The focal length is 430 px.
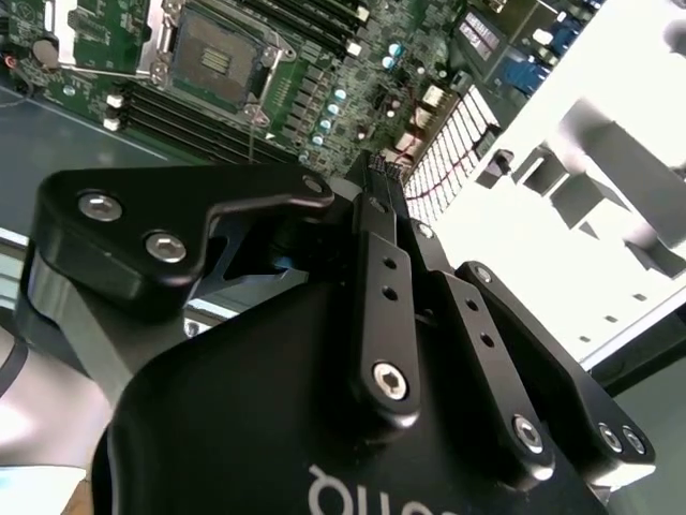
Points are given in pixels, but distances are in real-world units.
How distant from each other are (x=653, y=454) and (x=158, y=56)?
353mm

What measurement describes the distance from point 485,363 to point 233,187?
2.63 inches

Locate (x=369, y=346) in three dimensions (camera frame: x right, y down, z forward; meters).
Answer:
(0.005, 0.015, 0.072)

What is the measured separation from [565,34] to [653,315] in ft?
1.360

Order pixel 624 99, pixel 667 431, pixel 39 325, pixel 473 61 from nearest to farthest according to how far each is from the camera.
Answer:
1. pixel 39 325
2. pixel 473 61
3. pixel 624 99
4. pixel 667 431

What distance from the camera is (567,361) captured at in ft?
0.354

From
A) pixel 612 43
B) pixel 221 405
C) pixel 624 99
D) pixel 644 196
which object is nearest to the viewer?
pixel 221 405

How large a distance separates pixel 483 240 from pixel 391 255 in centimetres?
34.3

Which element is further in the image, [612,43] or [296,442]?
[612,43]

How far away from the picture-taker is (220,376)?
0.211 feet

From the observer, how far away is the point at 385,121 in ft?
1.109

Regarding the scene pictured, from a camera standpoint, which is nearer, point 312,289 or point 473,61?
point 312,289

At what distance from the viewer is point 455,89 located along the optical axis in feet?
0.963

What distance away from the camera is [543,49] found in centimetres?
19.7

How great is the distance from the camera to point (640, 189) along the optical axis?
287mm

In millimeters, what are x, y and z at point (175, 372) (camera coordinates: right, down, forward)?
(-24, 17, 61)

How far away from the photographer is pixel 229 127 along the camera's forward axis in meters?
0.346

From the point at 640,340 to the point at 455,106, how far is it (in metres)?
1.810

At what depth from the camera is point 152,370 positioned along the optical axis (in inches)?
2.40

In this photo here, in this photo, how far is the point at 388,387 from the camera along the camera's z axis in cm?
6.7

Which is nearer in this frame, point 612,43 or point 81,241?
point 81,241

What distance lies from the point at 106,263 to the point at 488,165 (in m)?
0.168

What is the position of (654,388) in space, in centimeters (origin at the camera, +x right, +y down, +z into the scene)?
(127.6, 54.0, 170.7)
